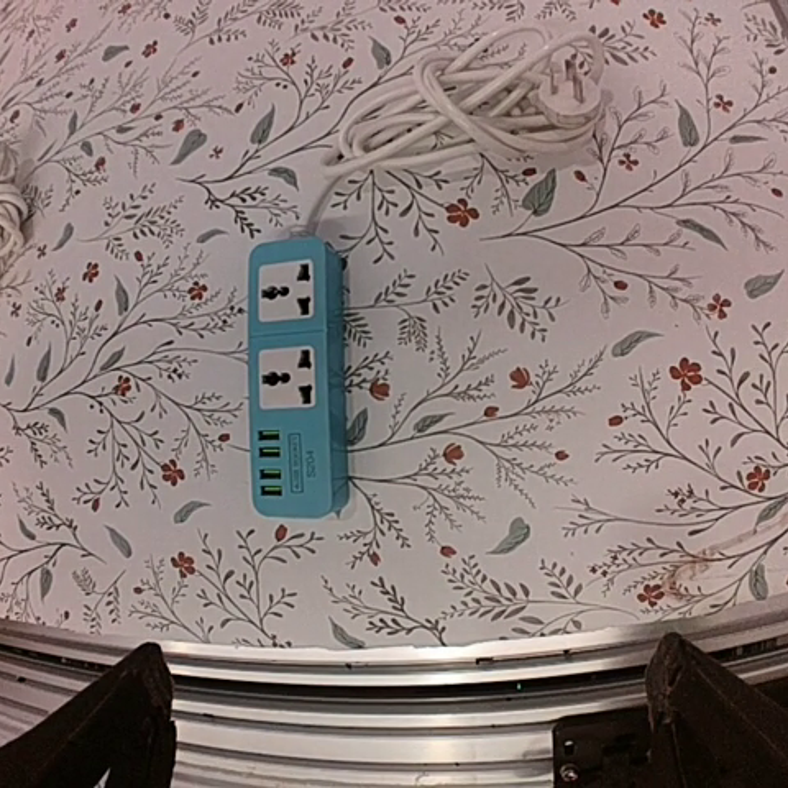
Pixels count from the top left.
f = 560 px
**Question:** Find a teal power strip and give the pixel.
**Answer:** <297, 375>

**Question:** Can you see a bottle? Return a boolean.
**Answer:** false

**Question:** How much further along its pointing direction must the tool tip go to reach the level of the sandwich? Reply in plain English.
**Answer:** This photo doesn't show any sandwich.

